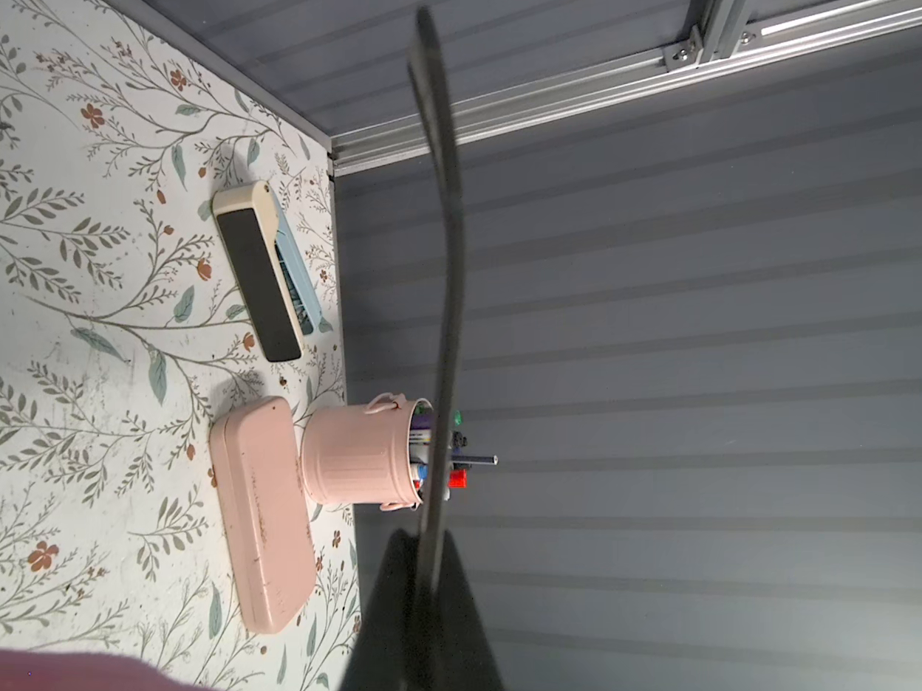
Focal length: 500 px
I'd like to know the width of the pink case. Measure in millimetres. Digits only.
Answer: 70
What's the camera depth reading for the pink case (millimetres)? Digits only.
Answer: 387
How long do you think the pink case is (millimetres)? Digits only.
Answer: 166
